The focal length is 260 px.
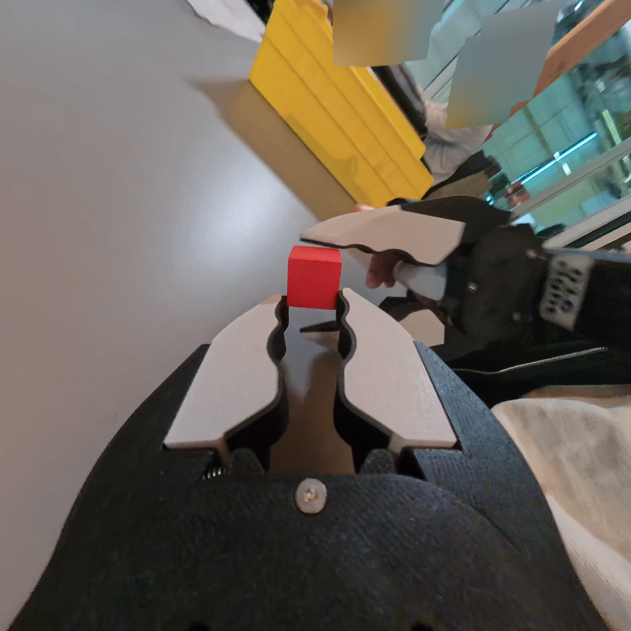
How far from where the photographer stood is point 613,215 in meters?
2.291

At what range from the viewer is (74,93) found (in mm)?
167

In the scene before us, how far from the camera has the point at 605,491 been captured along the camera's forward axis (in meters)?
0.213

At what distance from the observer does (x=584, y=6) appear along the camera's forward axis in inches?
116.89

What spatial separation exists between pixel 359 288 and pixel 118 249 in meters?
0.226

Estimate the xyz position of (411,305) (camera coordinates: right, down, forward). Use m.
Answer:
(0.061, -0.006, 0.168)

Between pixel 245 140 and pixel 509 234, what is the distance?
0.874 ft

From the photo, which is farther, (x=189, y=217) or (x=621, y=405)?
(x=621, y=405)

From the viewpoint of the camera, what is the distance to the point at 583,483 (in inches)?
8.82

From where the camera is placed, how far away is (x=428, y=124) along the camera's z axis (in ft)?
5.177

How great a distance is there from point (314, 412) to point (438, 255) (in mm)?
128

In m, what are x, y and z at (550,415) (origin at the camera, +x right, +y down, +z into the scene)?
(0.231, 0.099, 0.260)

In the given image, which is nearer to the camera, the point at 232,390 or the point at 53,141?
the point at 232,390

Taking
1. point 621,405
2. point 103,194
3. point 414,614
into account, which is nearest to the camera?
point 414,614

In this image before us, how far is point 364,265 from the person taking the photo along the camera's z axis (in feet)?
1.120

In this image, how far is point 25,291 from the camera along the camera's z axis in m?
0.110

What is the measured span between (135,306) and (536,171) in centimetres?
650.6
